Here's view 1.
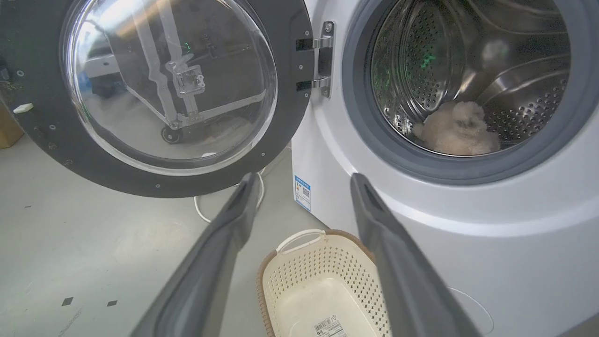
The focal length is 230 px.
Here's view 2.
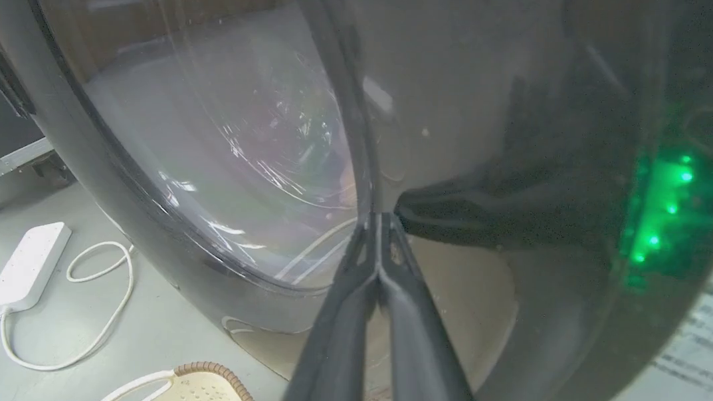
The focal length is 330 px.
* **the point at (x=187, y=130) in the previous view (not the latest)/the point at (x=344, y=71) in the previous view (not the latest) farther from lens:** The point at (x=344, y=71) in the previous view (not the latest).
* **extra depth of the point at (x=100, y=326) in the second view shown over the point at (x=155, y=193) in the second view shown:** 303mm.
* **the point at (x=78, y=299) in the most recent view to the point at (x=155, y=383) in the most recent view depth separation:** 273mm.
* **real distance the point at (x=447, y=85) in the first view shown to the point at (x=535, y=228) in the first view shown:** 484mm.
